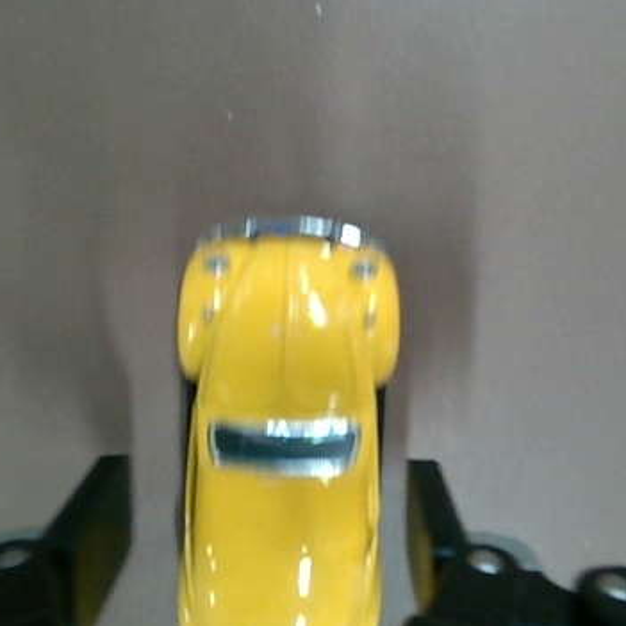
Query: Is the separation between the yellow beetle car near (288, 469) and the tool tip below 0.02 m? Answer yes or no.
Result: No
